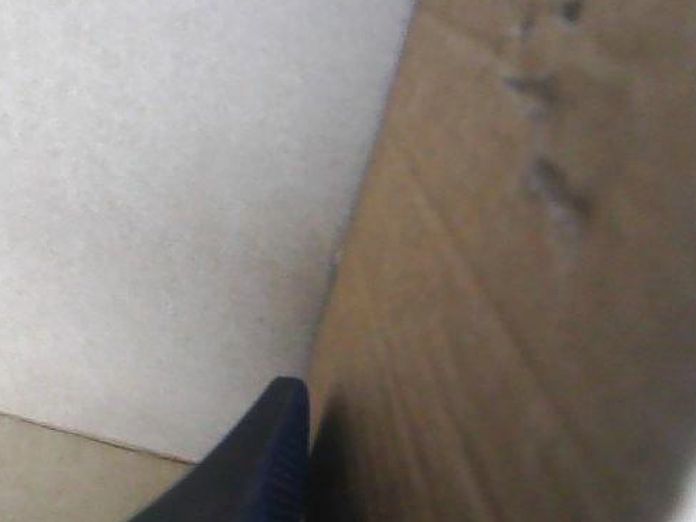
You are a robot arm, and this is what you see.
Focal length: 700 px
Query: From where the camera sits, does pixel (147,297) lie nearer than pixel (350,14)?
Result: No
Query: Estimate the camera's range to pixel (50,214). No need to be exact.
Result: Approximately 17cm.
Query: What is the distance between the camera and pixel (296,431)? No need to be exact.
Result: Somewhere near 10cm.
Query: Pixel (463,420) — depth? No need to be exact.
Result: I'd say 7cm.
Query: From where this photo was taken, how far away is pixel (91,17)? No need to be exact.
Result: The depth is 15cm.
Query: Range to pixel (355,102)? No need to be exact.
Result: Its depth is about 15cm.
